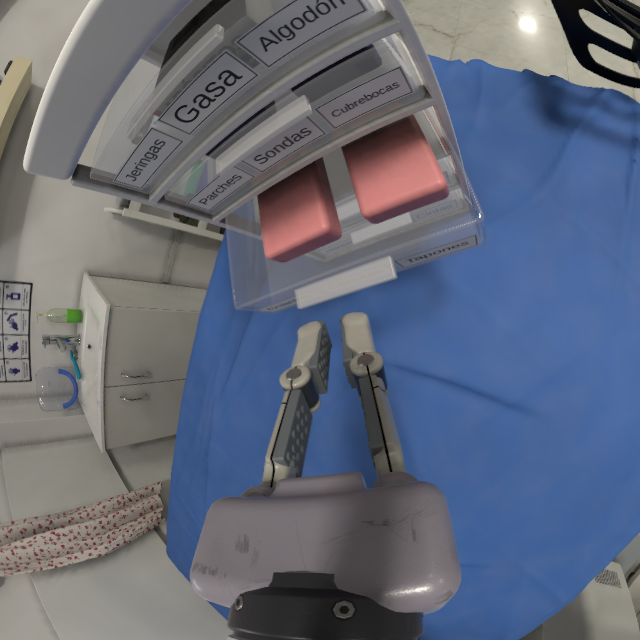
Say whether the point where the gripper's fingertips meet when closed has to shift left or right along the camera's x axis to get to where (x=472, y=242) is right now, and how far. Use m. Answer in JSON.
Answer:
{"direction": "right", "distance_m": 0.073}

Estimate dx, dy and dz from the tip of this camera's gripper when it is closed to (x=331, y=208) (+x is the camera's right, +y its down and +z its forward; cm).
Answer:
(0.1, -8.7, 5.6)

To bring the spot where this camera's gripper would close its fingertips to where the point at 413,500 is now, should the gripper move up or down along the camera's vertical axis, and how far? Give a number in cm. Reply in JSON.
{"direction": "down", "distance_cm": 2.0}

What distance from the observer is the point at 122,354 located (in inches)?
33.46

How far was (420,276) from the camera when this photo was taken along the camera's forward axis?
28.0 cm

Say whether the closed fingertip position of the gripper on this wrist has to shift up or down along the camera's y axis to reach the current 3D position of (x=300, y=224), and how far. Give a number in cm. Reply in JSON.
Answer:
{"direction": "up", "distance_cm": 7.5}

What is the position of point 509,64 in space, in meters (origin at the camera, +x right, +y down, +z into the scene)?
(0.889, -1.198, 0.792)

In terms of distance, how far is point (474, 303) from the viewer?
25.0cm

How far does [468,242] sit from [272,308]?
0.135m

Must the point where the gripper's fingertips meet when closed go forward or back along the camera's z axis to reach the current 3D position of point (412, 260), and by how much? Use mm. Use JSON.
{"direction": "forward", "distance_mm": 24}

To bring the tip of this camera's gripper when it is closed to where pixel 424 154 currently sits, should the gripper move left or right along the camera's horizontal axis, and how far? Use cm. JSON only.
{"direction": "right", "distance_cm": 5.3}

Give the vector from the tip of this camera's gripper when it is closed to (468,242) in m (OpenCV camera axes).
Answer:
(0.070, -0.054, 0.007)

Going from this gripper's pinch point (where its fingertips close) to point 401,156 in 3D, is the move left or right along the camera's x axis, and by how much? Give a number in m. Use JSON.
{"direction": "right", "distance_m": 0.041}

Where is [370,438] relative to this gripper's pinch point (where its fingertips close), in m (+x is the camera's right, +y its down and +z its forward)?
(0.007, 0.018, -0.055)

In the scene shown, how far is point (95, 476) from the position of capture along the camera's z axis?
850 millimetres

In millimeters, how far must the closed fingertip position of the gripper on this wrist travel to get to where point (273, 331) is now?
256

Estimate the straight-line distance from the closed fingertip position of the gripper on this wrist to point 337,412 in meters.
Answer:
0.217

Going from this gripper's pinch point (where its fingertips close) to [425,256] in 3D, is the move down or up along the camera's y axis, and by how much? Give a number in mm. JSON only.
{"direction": "up", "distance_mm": 48}
